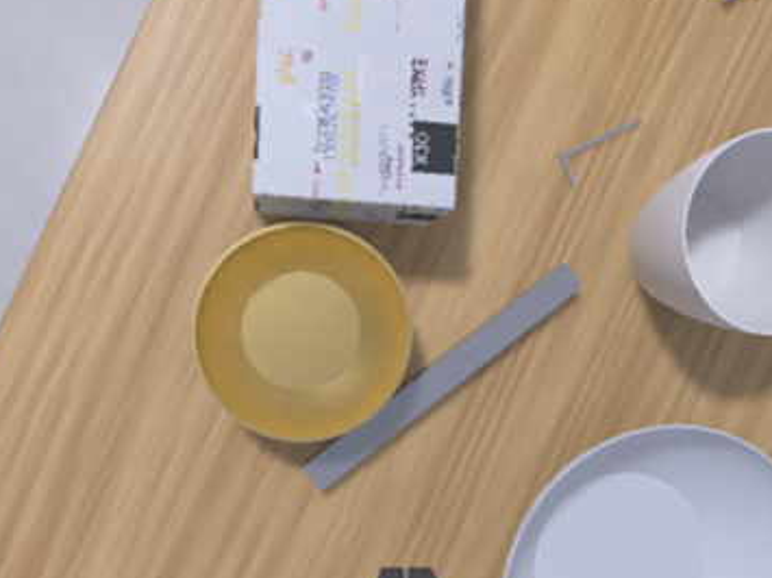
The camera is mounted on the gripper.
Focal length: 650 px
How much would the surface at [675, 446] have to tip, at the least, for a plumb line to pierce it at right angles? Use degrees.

50 degrees

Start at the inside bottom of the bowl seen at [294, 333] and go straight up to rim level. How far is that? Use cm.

3 cm

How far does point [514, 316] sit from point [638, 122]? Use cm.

13 cm

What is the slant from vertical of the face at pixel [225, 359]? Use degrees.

41 degrees

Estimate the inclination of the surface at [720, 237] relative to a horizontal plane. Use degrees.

0 degrees

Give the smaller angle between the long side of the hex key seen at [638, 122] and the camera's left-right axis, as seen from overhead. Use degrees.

25 degrees

